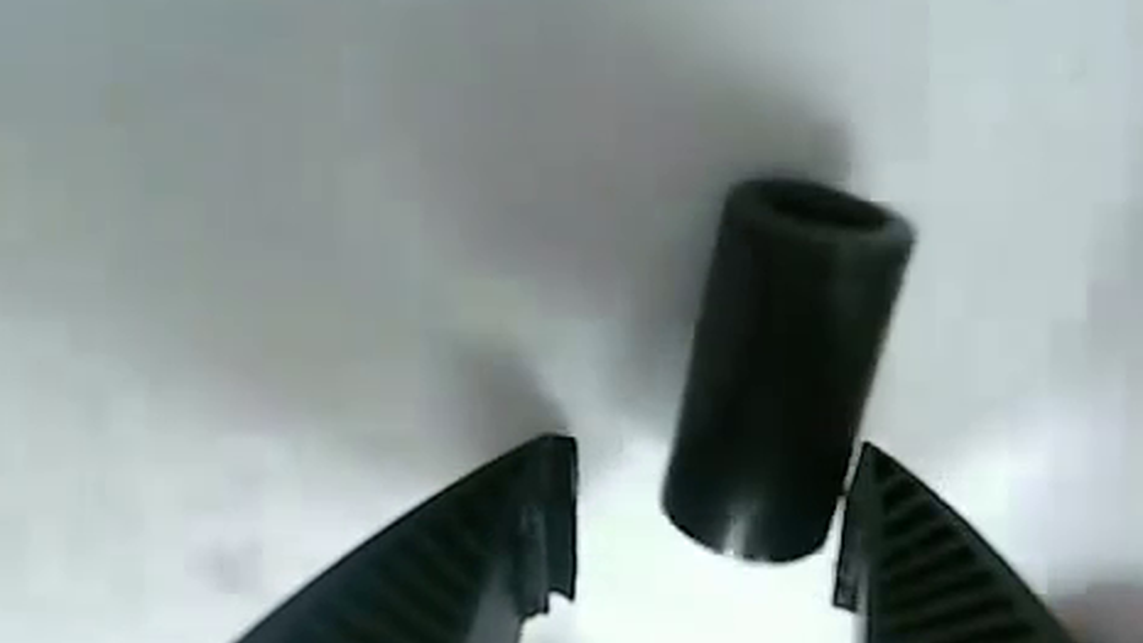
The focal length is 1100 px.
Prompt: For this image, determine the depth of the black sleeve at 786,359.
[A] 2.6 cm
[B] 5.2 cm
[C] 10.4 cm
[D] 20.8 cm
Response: C

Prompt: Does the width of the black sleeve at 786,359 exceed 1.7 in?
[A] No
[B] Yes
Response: A

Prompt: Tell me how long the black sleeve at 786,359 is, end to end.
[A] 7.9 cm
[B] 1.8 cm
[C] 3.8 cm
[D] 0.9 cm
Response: C

